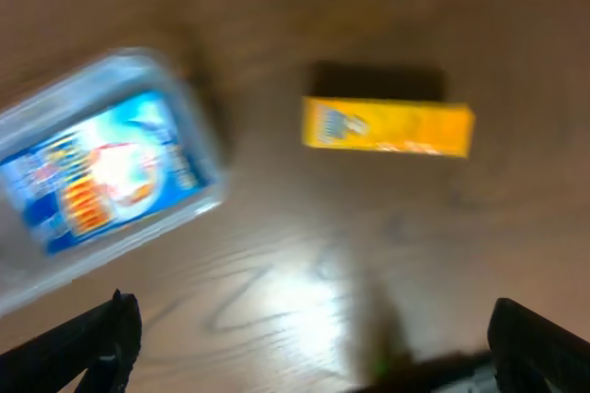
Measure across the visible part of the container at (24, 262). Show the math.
Actual size ≈ 18.3 cm
Endpoints: (23, 101), (106, 262)
Size in the image = sqrt((106 - 23)^2 + (262 - 101)^2) = 181 px
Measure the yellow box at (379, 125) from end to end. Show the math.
Actual size ≈ 14.4 cm
Endpoints: (304, 121), (471, 131)
Size in the image = sqrt((471 - 304)^2 + (131 - 121)^2) = 167 px
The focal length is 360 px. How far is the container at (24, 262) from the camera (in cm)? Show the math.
Depth = focal length * actual size / size in the image = 360 * 18.3 / 181 = 36.4 cm
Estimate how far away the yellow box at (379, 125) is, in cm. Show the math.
Depth = focal length * actual size / size in the image = 360 * 14.4 / 167 = 31.0 cm
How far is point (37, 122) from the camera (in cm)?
35.4
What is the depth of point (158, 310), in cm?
39.9
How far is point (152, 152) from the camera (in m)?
0.333
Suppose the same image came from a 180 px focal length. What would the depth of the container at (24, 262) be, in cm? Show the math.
Depth = focal length * actual size / size in the image = 180 * 18.3 / 181 = 18.2 cm
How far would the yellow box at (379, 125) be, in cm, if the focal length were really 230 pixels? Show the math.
Depth = focal length * actual size / size in the image = 230 * 14.4 / 167 = 19.8 cm
